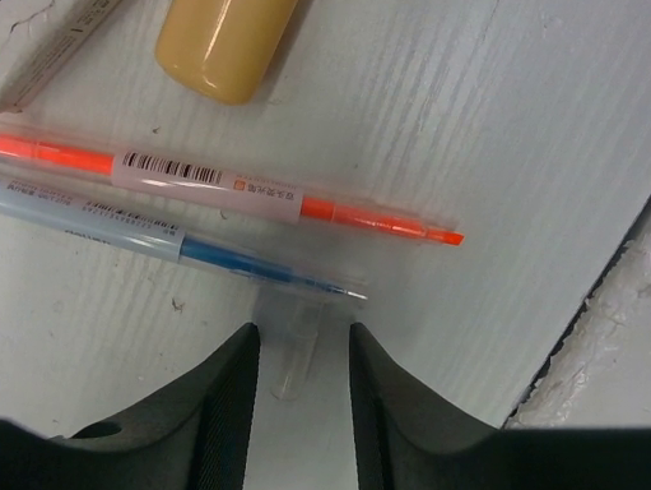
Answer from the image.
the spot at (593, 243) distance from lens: 14 cm
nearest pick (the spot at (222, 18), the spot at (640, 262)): The spot at (222, 18)
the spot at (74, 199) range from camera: 13 cm
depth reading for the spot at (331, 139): 13 cm
